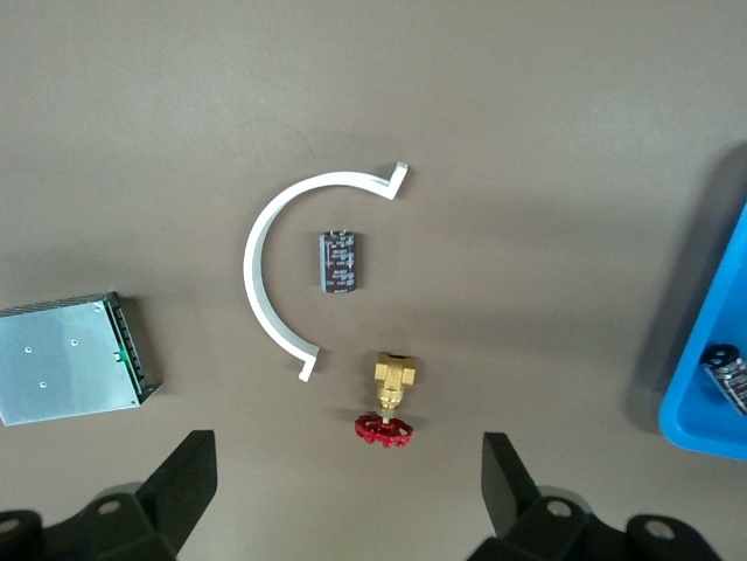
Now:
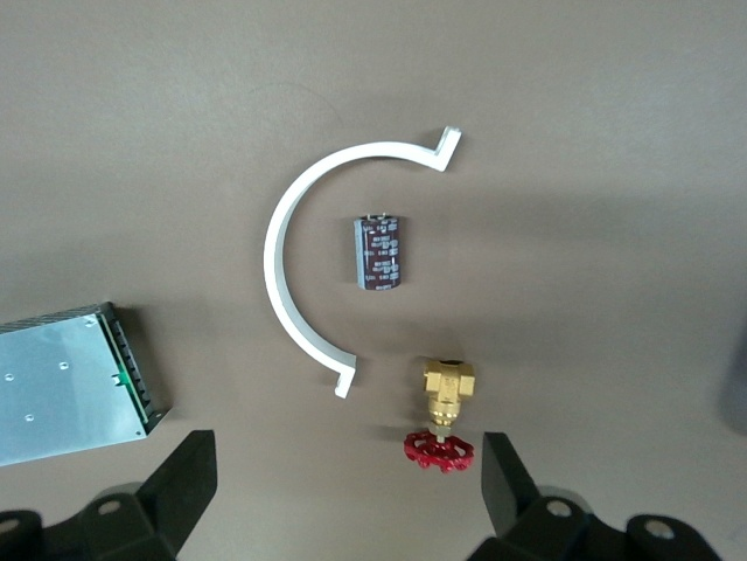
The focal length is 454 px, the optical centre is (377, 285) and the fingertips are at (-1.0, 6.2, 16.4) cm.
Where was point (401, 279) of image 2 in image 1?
[357, 285]
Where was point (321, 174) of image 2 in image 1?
[294, 196]
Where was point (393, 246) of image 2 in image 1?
[350, 257]
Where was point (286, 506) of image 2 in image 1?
[255, 473]
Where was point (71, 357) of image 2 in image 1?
[81, 335]
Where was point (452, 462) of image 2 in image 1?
[392, 439]
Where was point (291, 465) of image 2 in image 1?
[260, 437]
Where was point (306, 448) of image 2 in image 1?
[273, 423]
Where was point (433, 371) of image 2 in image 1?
[381, 363]
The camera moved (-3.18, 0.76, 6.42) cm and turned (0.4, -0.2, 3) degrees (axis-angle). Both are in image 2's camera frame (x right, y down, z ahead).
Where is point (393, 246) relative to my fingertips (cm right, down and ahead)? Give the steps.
Same point in image 1: (350, 257)
Lens distortion: small
With the camera's turn undone = (350, 257) rotated by (-0.4, 0.2, -3) degrees = (350, 262)
Shift in x = 350 − 393 = -43 px
Pixels from centre = 350 − 377 = -27 px
Depth = (focal length × move right − pixels from centre × move ahead) ÷ shift = (454 × (-3.18) − (-27) × 6.42) ÷ (-43) = (-1443.72 − (-173.34)) ÷ (-43) = -1270.38 ÷ (-43) = 29.5 cm
Right of the camera = (x − centre x) × depth ÷ focal length = (393 − 377) × 29.5 ÷ 454 = 1.0 cm
Down from the camera = (y − centre y) × depth ÷ focal length = (246 − 285) × 29.5 ÷ 454 = -2.5 cm
Offset = (right, down, depth) − fingertips = (1.0, -2.5, 29.5) − (-1.0, 6.2, 16.4) = (2.0, -8.7, 13.1) cm
Would closing now pinch that exact spot? no
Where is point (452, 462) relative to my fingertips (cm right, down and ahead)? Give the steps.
Same point in image 1: (392, 439)
Lens distortion: small
With the camera's turn undone = (392, 439) rotated by (-0.4, 0.2, -3) degrees = (402, 442)
Shift in x = 402 − 452 = -50 px
Pixels from centre = 402 − 377 = 25 px
Depth = (focal length × move right − pixels from centre × move ahead) ÷ shift = (454 × (-3.18) − 25 × 6.42) ÷ (-50) = (-1443.72 − 160.5) ÷ (-50) = -1604.22 ÷ (-50) = 32.1 cm
Right of the camera = (x − centre x) × depth ÷ focal length = (452 − 377) × 32.1 ÷ 454 = 5.3 cm
Down from the camera = (y − centre y) × depth ÷ focal length = (462 − 285) × 32.1 ÷ 454 = 12.5 cm
Offset = (right, down, depth) − fingertips = (5.3, 12.5, 32.1) − (-1.0, 6.2, 16.4) = (6.3, 6.3, 15.7) cm
Would closing now pinch that exact spot? no
